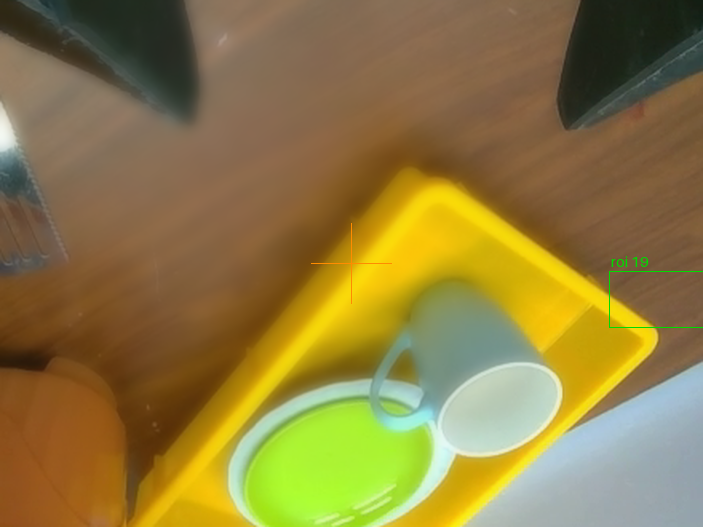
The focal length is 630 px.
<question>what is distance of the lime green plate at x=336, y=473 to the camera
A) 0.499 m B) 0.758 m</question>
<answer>A</answer>
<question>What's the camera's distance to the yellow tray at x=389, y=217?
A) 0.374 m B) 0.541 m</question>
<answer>A</answer>
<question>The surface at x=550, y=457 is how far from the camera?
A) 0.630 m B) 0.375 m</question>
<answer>A</answer>
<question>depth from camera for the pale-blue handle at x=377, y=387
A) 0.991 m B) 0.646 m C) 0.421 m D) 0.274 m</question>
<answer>C</answer>
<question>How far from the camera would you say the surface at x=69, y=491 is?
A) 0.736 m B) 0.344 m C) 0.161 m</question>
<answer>B</answer>
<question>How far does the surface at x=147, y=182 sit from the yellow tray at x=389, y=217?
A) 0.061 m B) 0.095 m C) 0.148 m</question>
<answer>C</answer>
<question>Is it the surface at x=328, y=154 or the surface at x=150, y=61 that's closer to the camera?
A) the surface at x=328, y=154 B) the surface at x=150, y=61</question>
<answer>B</answer>
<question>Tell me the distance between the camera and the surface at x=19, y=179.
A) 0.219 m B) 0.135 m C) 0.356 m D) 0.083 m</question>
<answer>C</answer>
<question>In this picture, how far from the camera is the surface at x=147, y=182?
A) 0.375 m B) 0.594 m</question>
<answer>A</answer>
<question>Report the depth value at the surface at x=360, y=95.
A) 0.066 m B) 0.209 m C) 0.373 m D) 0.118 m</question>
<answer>C</answer>
